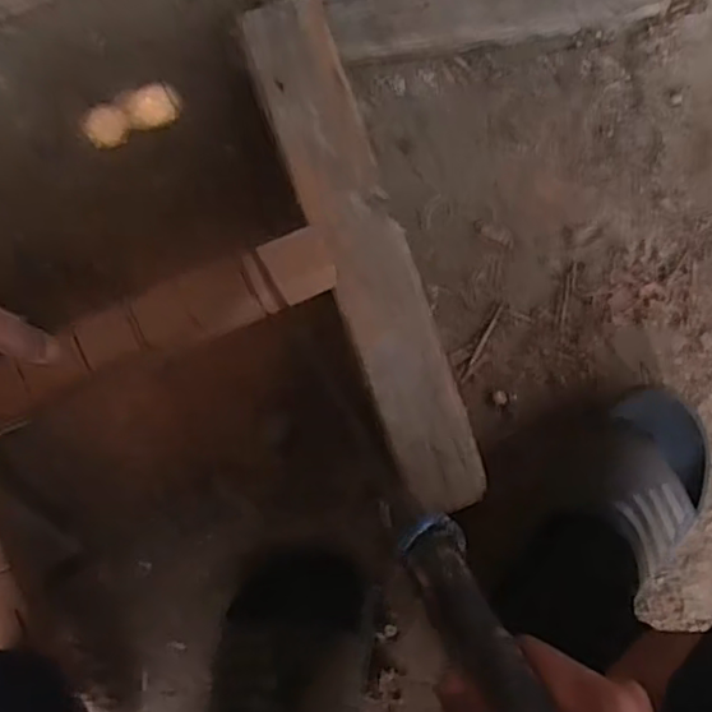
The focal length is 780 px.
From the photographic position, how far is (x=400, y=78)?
0.654 m

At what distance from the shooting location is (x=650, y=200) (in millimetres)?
636

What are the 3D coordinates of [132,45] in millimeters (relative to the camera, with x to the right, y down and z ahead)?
(-170, -236, 648)

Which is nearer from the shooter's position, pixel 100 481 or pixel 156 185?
pixel 100 481

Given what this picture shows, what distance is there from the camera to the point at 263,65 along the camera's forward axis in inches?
20.67

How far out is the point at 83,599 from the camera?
0.574m

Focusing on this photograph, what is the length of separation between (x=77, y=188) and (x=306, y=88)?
216 millimetres

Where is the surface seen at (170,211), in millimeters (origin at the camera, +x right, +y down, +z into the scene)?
(-144, -111, 645)

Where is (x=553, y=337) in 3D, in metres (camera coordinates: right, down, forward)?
(0.157, -0.014, 0.618)

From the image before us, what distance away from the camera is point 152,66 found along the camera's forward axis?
649mm

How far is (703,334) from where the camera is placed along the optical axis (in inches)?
24.40

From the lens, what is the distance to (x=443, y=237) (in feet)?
2.058

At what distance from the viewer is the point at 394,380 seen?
1.642ft

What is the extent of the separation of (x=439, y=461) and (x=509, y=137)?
11.73 inches

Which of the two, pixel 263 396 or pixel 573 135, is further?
pixel 573 135

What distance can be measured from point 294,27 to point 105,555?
0.386 metres

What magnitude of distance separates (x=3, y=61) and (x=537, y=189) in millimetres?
418

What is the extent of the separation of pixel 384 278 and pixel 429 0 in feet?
0.837

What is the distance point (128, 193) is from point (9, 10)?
15.7 centimetres

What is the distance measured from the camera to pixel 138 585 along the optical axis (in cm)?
58.2
